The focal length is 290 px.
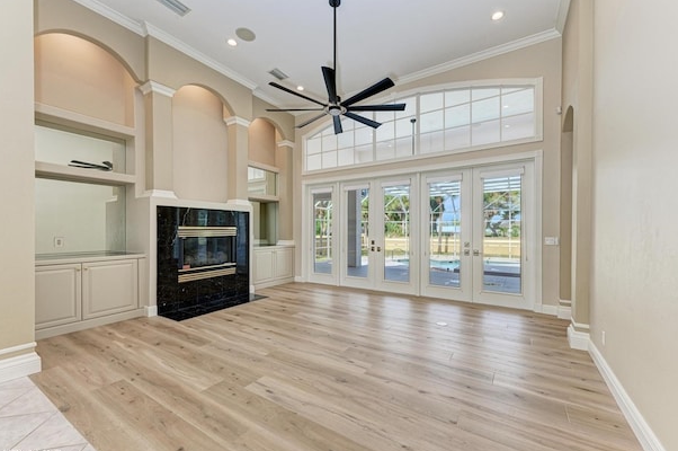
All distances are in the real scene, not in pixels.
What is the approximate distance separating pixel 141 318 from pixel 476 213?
5.52 metres

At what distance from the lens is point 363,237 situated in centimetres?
640

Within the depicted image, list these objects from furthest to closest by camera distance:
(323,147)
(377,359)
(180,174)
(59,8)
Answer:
(323,147) > (180,174) > (59,8) > (377,359)

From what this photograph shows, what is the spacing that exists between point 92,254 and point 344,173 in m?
4.59

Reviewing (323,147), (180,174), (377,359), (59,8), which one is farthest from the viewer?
(323,147)

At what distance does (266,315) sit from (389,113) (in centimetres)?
449

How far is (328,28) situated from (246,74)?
2.13m

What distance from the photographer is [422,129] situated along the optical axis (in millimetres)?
5601

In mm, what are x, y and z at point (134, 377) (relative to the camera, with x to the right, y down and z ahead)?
(-1760, 1307, 2554)

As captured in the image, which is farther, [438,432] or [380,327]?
[380,327]

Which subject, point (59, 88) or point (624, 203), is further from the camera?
point (59, 88)

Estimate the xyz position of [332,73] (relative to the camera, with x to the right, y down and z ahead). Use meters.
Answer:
(-0.07, -1.76, 3.43)

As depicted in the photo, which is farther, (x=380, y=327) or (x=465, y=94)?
(x=465, y=94)

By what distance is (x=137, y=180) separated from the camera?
4.56m

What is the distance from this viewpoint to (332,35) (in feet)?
14.9

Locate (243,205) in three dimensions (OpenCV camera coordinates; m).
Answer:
(-1.88, -0.39, 5.85)

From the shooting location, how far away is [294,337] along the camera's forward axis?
3.47m

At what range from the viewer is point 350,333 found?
360 cm

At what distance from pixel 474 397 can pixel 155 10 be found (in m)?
5.87

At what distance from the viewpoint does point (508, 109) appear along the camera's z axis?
478 cm

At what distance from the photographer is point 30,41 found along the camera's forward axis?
280cm

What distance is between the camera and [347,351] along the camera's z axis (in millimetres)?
3064

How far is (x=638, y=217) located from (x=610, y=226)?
1.86ft
